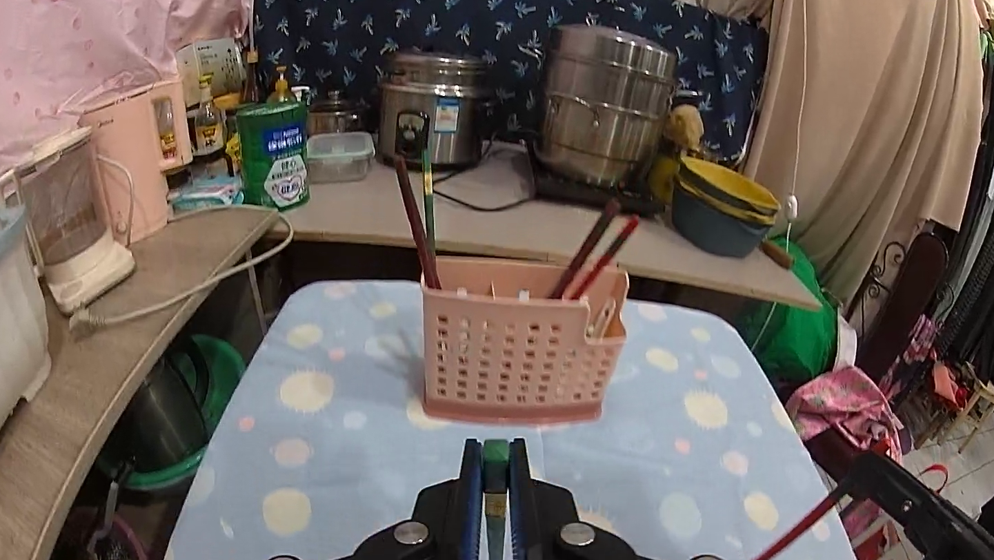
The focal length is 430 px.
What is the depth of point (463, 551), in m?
0.078
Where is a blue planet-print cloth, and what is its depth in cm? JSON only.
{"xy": [323, 451], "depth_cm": 37.0}
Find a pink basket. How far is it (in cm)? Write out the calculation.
Pixel: (503, 357)
Opposite edges: (424, 337), (622, 348)
Size in pixels = √((622 − 424)² + (348 − 337)²) = 198 px
Physical size ≈ 18.0 cm
Depth = focal length × physical size ÷ size in pixels = 430 × 18.0 ÷ 198 = 39.1 cm
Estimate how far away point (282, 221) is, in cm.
63.2
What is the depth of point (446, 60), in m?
0.726
